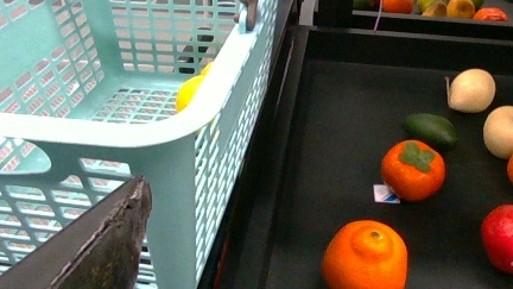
Is the stemmed orange seen at 365,264 rightward of where the gripper currently is? True or false? Answer: True.
How far away along the pointing direction is the stemmed orange seen at 365,264 from the gripper fingertips? Measure in centimetres. Answer: 25.4 cm ahead.
Should the arm shift up or down, in the image from its camera, to be aimed at the stemmed orange seen at 365,264? Answer: The answer is down.
